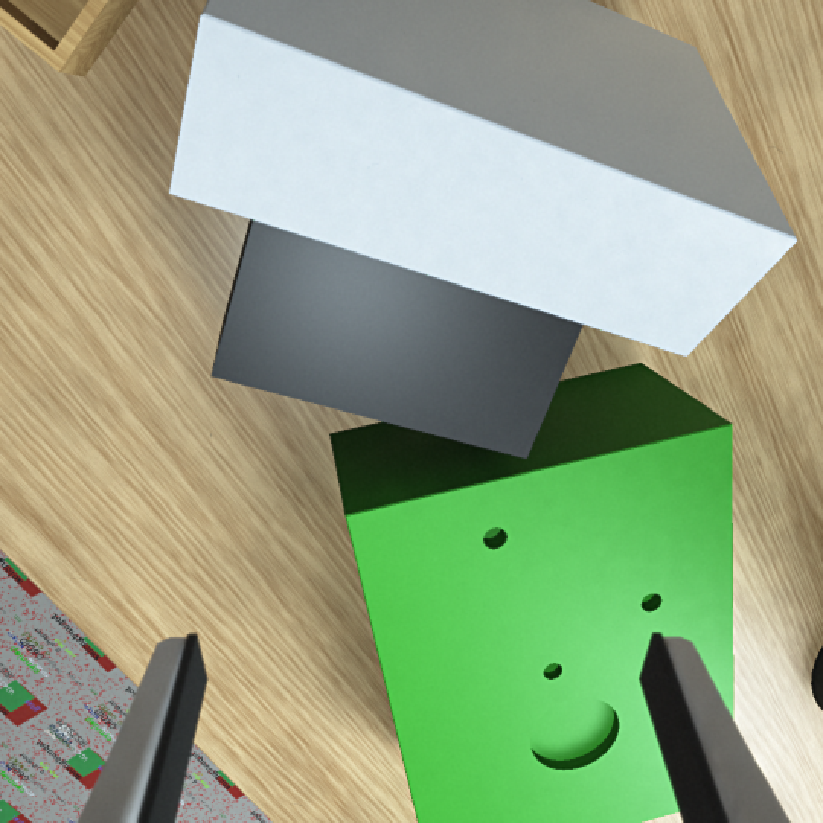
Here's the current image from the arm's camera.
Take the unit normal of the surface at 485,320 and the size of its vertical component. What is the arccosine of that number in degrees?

About 0 degrees

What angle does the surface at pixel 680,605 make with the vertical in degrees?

About 90 degrees

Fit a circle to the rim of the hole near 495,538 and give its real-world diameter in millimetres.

About 9mm

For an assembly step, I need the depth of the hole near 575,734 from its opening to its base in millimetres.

About 5mm

